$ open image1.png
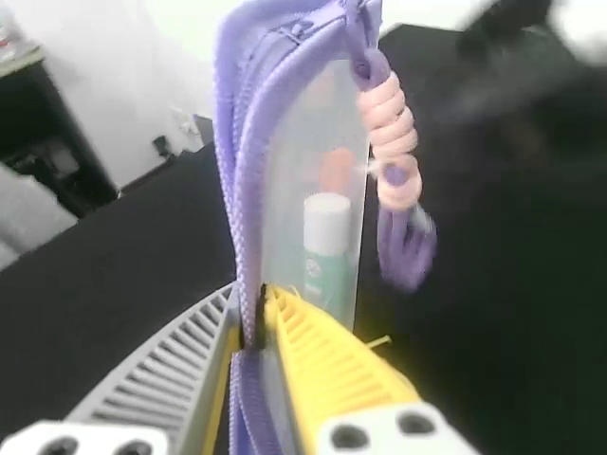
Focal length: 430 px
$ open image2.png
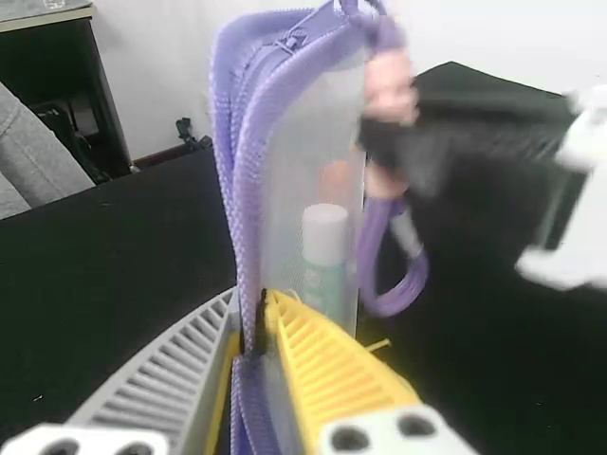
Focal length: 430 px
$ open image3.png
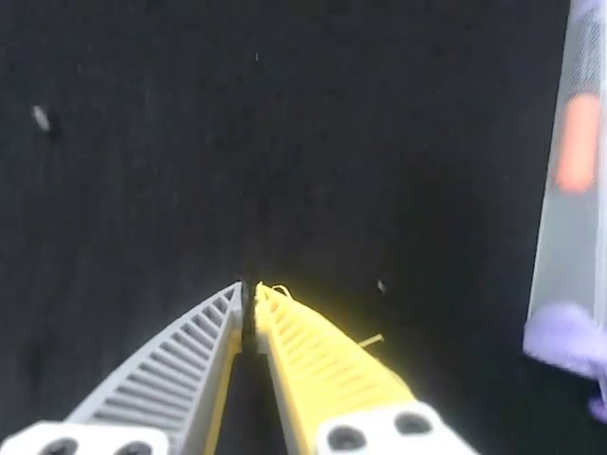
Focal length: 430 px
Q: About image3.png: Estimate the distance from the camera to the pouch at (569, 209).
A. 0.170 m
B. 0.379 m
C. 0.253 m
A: A
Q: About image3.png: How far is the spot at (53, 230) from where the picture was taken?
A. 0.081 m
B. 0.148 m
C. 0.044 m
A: B
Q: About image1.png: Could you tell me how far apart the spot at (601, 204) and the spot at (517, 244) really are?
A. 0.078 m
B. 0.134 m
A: A
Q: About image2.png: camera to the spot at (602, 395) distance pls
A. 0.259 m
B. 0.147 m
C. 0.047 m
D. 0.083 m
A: A
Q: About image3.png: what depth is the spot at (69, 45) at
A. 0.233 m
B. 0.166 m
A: B
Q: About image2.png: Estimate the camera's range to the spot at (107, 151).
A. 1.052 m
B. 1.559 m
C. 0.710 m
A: B
